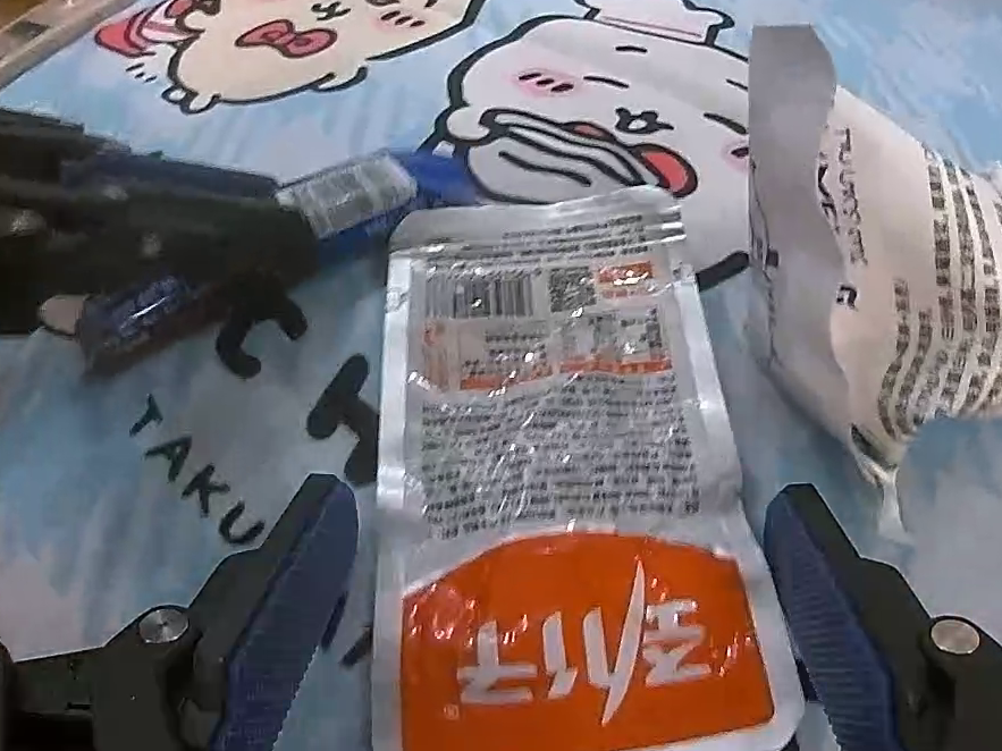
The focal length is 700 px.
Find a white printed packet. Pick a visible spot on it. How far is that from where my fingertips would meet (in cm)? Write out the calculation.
Where the fingertips would meet: pixel (558, 504), depth ≈ 12.9 cm
White printed packet: pixel (577, 621), depth ≈ 10.8 cm
Forward = object depth − fingertip depth = 10.8 − 12.9 = -2.1 cm
Right of the fingertips ≈ 0.3 cm
Down from the fingertips ≈ 1.5 cm
Total distance = √(forward² + right² + down²) = √((-2.1)² + 0.3² + 1.5²) = 2.6 cm
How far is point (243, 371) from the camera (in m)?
0.145
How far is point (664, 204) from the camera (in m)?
0.176
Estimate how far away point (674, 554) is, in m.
0.115
